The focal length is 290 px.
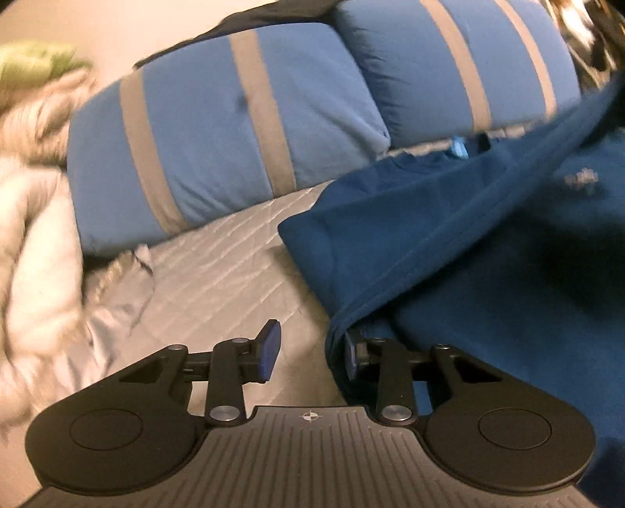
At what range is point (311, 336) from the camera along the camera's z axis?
21.5cm

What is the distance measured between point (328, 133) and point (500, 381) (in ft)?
1.424

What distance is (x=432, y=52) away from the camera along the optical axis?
38.6 cm

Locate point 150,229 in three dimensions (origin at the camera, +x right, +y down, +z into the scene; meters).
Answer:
(-0.266, -0.052, 0.436)

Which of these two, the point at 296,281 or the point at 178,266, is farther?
the point at 178,266

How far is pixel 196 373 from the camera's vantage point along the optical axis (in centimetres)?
8.8

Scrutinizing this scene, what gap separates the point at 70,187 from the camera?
0.373m

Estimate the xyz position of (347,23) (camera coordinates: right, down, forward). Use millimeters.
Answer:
(70, -433, 395)

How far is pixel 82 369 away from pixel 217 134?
14.83 inches

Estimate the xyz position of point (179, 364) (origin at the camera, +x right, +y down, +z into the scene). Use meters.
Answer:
(-0.041, 0.033, 0.082)

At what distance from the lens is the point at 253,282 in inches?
12.10

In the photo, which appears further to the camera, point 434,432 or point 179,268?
point 179,268

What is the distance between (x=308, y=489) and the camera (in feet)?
0.125

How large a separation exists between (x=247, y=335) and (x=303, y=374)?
73 mm

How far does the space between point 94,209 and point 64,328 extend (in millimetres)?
207

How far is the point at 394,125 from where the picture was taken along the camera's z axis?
0.452 m

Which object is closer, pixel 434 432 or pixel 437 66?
pixel 434 432

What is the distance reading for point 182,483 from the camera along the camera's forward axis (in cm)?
3.6

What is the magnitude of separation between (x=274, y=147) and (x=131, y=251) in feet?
0.987

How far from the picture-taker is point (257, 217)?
0.444 meters

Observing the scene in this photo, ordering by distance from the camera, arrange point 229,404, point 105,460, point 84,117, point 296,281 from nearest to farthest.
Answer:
point 105,460
point 229,404
point 296,281
point 84,117

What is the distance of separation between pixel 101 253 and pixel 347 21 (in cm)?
61.3

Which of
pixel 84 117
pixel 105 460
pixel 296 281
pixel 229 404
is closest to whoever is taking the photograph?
pixel 105 460
